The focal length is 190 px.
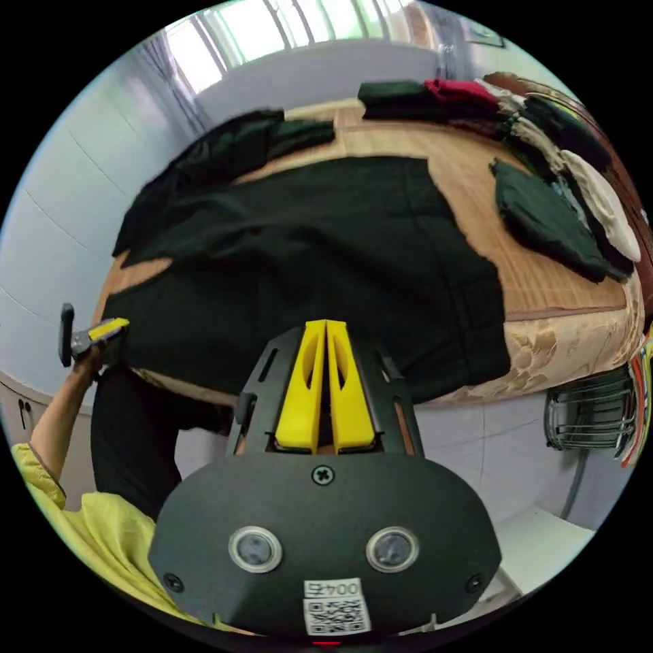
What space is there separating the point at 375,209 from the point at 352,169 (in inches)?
6.22

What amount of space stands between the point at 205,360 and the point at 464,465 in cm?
83.8

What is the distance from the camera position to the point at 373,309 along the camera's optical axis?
177 mm

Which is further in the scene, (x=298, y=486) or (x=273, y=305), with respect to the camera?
(x=273, y=305)

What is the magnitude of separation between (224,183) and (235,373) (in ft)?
1.58

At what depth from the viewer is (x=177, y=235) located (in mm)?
326

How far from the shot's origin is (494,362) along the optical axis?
0.14m

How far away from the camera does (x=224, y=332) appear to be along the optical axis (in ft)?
0.70

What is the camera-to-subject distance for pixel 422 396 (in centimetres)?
15.3

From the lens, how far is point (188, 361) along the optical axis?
22.7 centimetres

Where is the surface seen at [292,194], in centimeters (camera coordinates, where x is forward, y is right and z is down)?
(27.6, -6.0, -24.0)

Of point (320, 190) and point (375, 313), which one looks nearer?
point (375, 313)

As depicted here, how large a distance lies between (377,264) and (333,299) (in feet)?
0.19

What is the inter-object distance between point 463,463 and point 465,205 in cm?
77.9

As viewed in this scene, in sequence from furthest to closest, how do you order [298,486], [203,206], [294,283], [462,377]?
[203,206]
[294,283]
[462,377]
[298,486]

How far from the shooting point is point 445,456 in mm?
508

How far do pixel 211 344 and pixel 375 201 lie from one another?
291mm

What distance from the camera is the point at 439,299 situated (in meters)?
0.17

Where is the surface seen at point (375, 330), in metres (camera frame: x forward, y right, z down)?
(0.172, 0.046, -0.001)

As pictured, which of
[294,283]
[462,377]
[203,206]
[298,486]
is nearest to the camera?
[298,486]

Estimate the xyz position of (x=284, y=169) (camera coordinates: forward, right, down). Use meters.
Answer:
(0.325, -0.094, -0.365)

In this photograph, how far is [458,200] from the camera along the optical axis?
218 mm

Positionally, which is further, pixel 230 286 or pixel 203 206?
pixel 203 206
